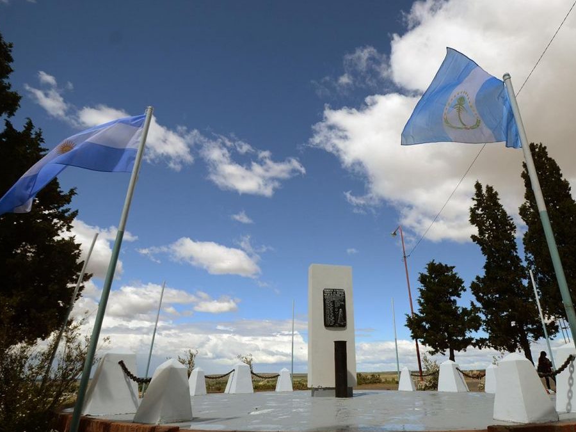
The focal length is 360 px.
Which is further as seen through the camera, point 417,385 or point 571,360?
point 417,385

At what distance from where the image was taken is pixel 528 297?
2477 cm

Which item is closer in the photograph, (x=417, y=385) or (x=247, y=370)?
(x=247, y=370)

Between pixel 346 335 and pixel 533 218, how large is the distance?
69.0 ft

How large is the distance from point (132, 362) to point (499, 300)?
26070 millimetres

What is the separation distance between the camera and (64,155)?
753 centimetres

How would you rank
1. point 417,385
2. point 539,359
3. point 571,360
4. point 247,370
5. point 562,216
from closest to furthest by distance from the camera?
point 571,360 < point 539,359 < point 247,370 < point 417,385 < point 562,216

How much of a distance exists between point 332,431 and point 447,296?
25225 mm

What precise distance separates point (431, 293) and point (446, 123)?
23.7 metres

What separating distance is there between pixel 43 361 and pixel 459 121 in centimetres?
1068

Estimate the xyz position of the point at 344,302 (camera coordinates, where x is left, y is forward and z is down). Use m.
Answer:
(-2.24, 13.93, 3.37)

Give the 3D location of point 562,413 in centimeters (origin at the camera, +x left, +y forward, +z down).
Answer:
(-531, 652, 382)

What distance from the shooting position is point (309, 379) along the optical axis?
502 inches

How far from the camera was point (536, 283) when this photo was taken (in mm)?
25049

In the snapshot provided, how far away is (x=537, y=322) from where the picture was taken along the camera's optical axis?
2377 centimetres

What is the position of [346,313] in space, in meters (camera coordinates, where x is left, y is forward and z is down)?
(-2.33, 13.83, 3.80)

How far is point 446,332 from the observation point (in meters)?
26.1

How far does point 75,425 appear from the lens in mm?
5358

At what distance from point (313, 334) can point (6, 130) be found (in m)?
14.0

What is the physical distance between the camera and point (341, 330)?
13.6 metres

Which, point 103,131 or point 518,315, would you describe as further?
point 518,315

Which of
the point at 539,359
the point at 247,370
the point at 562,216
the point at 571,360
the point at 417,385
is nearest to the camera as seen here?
the point at 571,360

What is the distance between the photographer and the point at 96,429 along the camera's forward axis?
6707mm
